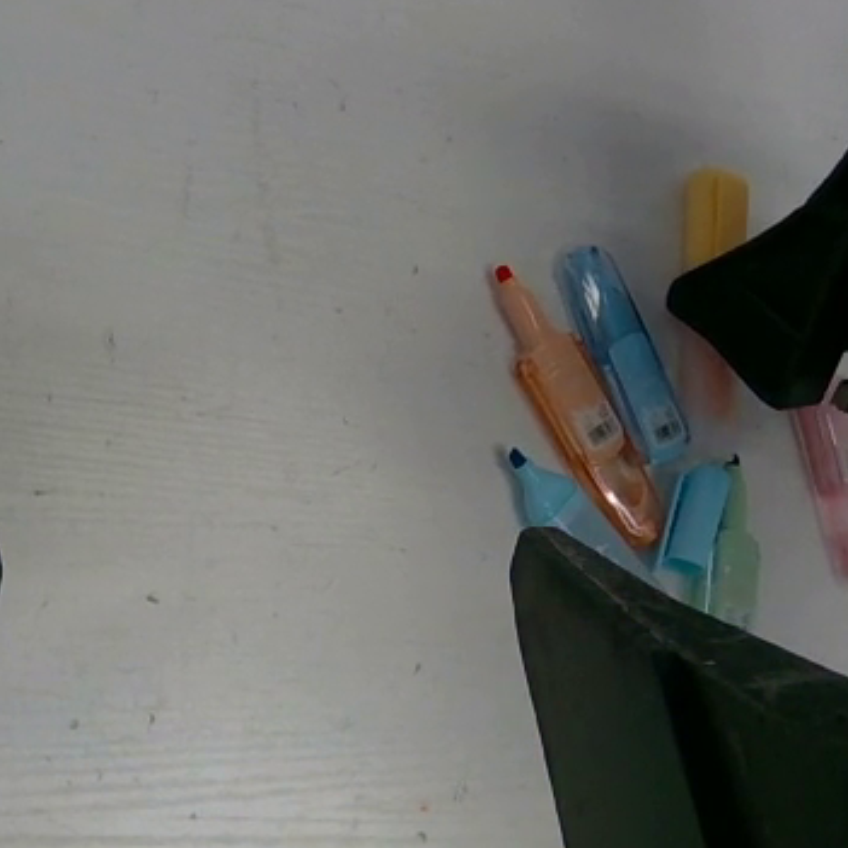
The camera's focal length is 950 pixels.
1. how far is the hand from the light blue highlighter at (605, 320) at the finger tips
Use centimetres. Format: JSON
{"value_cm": 24}
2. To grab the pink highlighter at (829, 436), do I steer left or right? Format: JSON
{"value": "right"}
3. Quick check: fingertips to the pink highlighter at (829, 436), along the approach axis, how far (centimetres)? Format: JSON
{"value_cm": 16}
